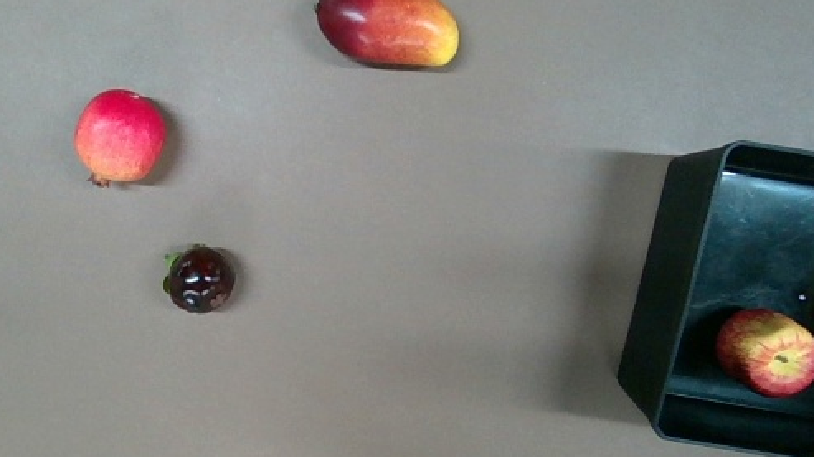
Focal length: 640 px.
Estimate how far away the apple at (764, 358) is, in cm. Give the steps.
True size ≈ 6.5 cm
Edge pixels: (748, 384), (790, 319)
Size in the image = √((790 - 748)² + (384 - 319)²) = 77 px
Depth = focal length · true size / size in the image = 640 · 6.5 / 77 = 54.0 cm
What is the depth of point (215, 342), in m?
0.626
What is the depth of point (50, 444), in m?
0.652
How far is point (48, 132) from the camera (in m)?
0.598
